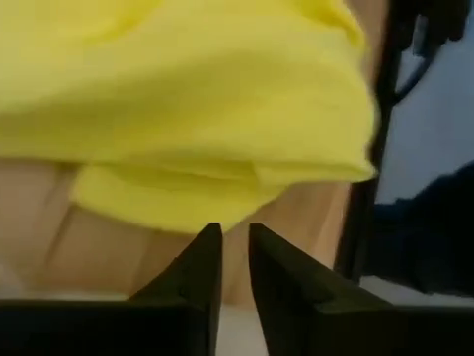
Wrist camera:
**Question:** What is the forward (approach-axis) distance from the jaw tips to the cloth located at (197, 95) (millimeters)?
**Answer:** approximately 24 mm

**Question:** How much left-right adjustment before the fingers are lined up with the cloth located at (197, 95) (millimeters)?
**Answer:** left: 9 mm

